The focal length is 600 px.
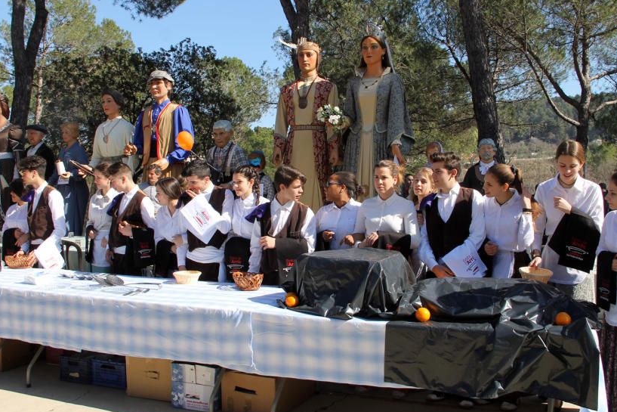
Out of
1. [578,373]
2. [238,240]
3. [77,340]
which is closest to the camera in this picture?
[578,373]

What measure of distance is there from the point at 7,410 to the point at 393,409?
2.17 metres

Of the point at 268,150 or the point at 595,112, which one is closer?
the point at 595,112

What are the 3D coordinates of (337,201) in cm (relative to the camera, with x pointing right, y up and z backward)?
(20, 3, -426)

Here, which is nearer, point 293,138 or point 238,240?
point 238,240

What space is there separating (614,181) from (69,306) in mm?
3127

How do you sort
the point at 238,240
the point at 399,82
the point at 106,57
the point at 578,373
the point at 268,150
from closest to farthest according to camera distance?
the point at 578,373, the point at 238,240, the point at 399,82, the point at 106,57, the point at 268,150

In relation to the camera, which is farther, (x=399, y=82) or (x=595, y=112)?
(x=595, y=112)

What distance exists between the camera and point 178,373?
342 centimetres

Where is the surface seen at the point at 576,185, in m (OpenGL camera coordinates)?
(1.64, 0.12, -3.66)

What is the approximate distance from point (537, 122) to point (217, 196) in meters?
10.1

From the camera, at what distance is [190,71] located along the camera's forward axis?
29.6 ft

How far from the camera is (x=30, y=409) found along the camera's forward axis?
3.43m

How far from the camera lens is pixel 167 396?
11.6 feet

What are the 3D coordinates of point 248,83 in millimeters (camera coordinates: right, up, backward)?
(-1084, 2225, -10920)

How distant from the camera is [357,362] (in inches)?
112

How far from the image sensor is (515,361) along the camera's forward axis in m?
2.63

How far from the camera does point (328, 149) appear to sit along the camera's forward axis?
221 inches

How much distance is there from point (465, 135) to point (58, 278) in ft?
31.4

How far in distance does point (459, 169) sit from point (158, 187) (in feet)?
7.33

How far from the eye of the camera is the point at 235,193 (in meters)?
4.44

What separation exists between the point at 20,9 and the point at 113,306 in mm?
7214

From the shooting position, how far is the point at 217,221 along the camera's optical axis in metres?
4.26
